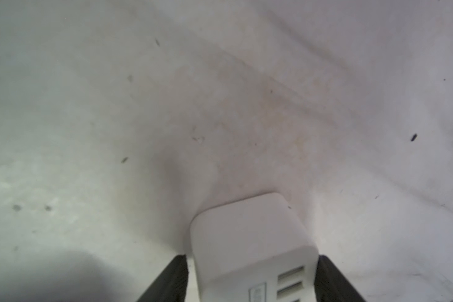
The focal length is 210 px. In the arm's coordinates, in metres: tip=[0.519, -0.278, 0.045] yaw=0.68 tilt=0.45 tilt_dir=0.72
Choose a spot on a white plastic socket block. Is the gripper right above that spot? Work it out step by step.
White plastic socket block: at (254, 249)
Where the gripper would land: (254, 266)
Gap right in the picture ~ -0.003 m
Gap up in the picture ~ 0.022 m
Picture right, in the arm's axes = (cos(yaw), sin(yaw)) = (cos(0.68), sin(0.68)) = (0.778, 0.629)
Picture up, in the arm's axes = (-sin(yaw), cos(yaw)) = (-0.629, 0.778)
Move = gap right * picture right + gap up * picture up = -0.003 * (0.778, 0.629) + 0.022 * (-0.629, 0.778) = (-0.016, 0.015) m
Target = tip + move = (0.519, -0.278) + (-0.016, 0.015) = (0.503, -0.263) m
Length of the move = sqrt((-0.016)**2 + 0.015**2) = 0.022 m
Lined up (within 0.02 m)? 0.022 >= 0.02, so no
